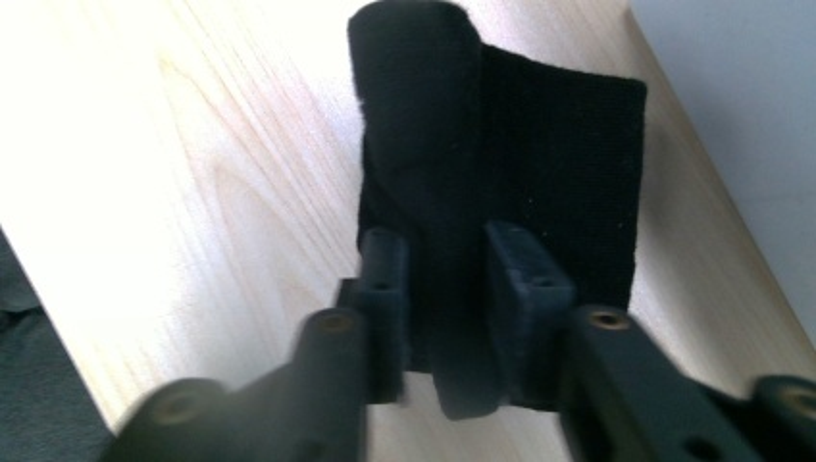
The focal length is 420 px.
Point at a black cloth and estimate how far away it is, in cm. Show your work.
Pixel: (503, 139)
Endpoints: (361, 213), (638, 200)
Apparent size = √((638 − 361)² + (213 − 200)²) = 277 px
Real size ≈ 7.1 cm
Distance from the camera = focal length × real size / apparent size = 420 × 7.1 / 277 = 10.8 cm
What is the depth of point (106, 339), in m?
0.133
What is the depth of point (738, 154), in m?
0.118
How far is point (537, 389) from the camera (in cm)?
7.6
